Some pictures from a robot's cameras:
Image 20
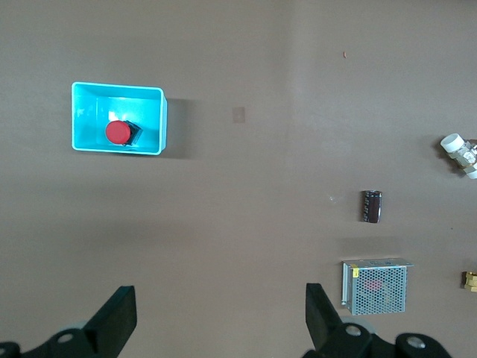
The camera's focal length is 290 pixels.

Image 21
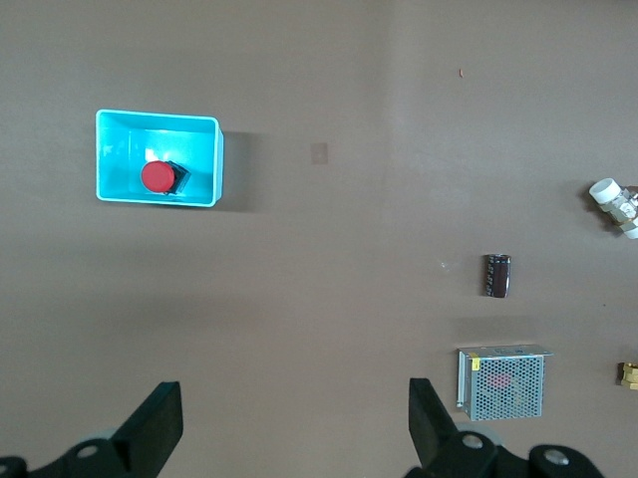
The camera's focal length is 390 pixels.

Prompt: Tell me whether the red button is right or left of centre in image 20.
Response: left

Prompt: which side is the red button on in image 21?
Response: left

